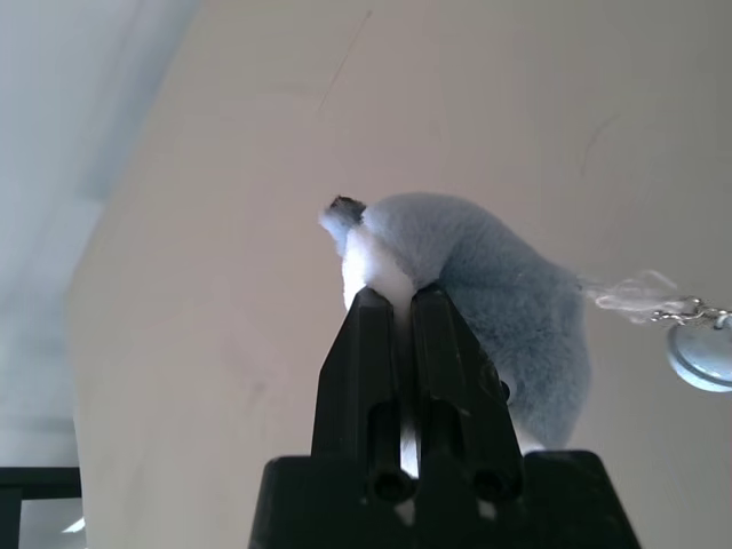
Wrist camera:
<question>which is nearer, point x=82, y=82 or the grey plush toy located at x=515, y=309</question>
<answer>The grey plush toy located at x=515, y=309.</answer>
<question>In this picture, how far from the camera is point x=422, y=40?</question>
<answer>Around 13.2 inches.</answer>
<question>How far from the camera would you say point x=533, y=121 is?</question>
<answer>Around 9.5 inches.</answer>
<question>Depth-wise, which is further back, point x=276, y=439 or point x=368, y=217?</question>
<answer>Point x=276, y=439.</answer>
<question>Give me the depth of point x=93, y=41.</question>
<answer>Around 32.4 inches.</answer>
